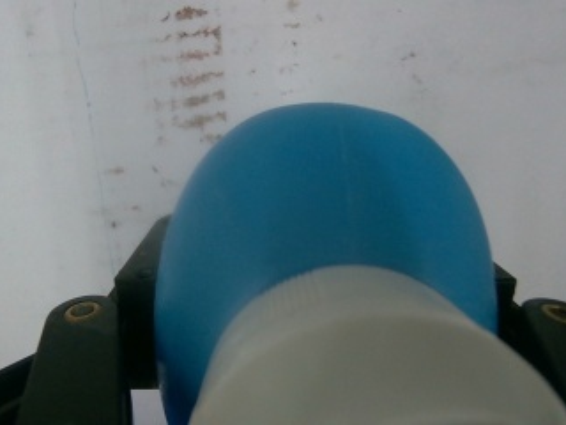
Input: 10 cm — is the bottle seen at (x=326, y=204) closer than that to the camera? Write 1 for yes and 0 for no.
Output: 1
Input: Give me the depth of the surface at (x=207, y=80). A rough figure will do.
Output: Roughly 21 cm.
Input: The surface at (x=89, y=165): less than 50 cm from camera? Write 1 for yes and 0 for no.
Output: 1
